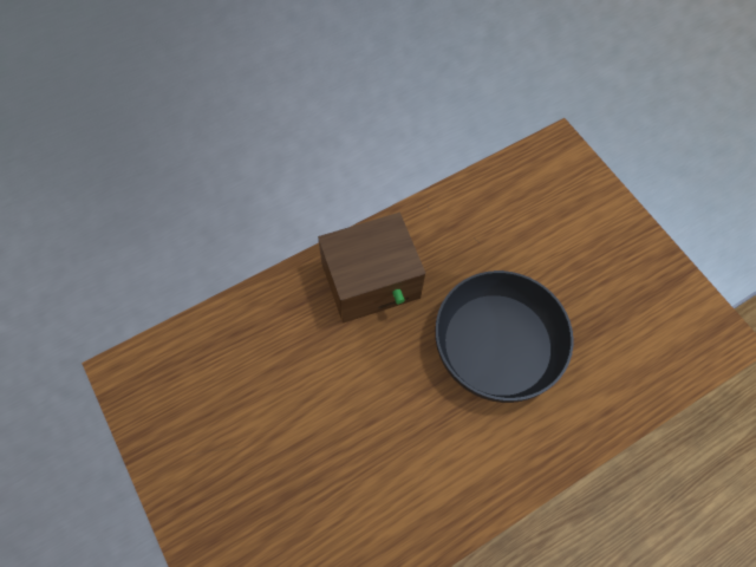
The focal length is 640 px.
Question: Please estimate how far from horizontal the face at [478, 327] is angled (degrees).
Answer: 0°

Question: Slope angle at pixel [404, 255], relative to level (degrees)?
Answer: 0°

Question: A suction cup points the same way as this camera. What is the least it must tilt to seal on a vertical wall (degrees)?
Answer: 65°

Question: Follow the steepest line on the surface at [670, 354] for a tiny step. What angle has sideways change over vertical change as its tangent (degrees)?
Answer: 90°

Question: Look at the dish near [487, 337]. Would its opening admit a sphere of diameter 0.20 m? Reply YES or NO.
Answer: NO

